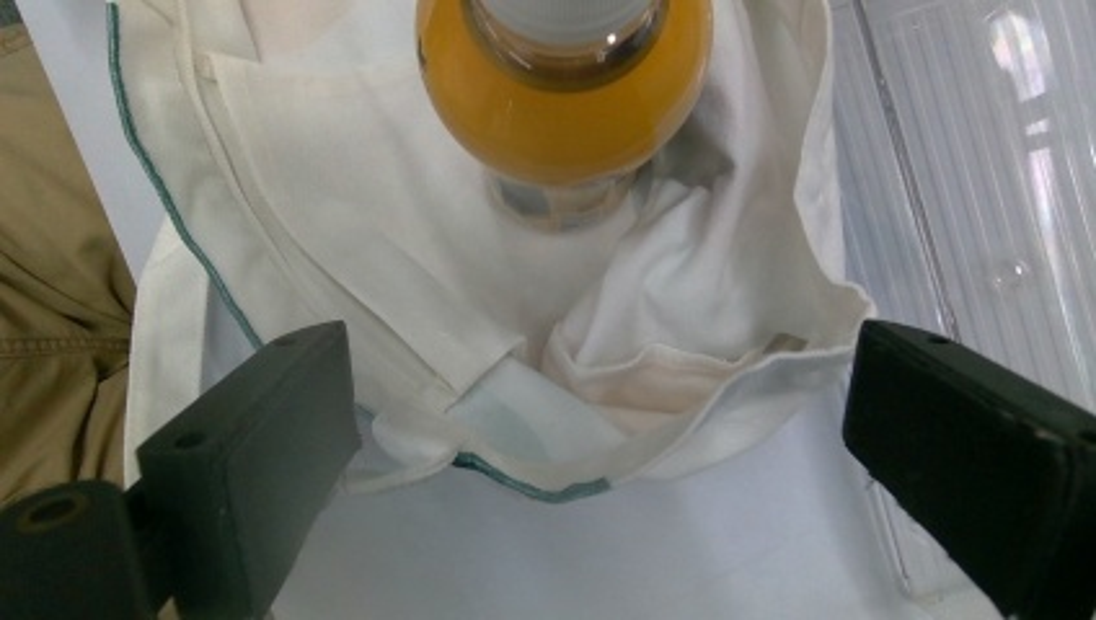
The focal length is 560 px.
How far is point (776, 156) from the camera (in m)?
0.164
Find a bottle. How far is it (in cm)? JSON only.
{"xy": [564, 78], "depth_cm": 11.1}
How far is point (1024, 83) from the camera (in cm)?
23.0
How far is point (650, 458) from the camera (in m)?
0.139
